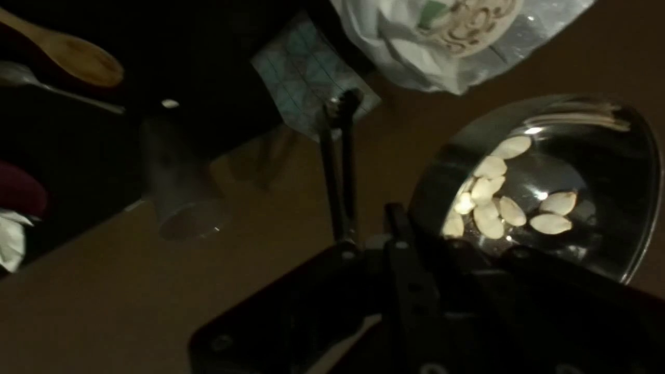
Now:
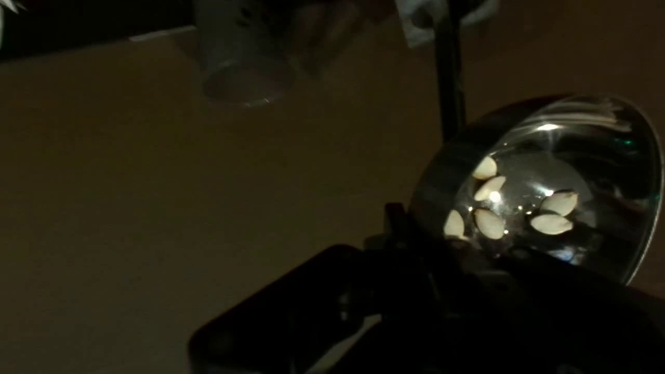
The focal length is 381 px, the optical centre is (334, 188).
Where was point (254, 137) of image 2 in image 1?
[233, 255]
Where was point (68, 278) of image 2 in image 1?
out of view
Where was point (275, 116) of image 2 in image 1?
[245, 233]
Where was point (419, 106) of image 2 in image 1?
[356, 187]
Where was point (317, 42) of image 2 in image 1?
[263, 164]
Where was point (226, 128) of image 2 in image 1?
[210, 255]
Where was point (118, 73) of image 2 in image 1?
[123, 238]
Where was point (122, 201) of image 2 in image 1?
[142, 342]
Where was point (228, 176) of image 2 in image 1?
[220, 294]
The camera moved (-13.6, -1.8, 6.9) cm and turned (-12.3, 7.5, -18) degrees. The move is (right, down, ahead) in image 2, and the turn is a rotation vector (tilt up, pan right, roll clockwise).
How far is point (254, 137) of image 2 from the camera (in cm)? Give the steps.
In image 1: (233, 255)
Lens distortion: small
Corrected for the turn = (233, 255) rotated by (12.3, -7.5, 18) degrees = (175, 131)
Disparity in x = 175 - 254 = -79 px
Pixels from centre = 175 - 334 = -159 px
Depth = (focal length * move right - pixels from centre * move ahead) / disparity = (381 * (-13.6) - (-159) * 6.9) / (-79) = (-5181.6 - (-1097.1)) / (-79) = -4084.5 / (-79) = 51.7 cm
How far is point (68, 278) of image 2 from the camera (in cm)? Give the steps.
In image 1: out of view, so can't triangulate
Depth ≈ 51.3 cm
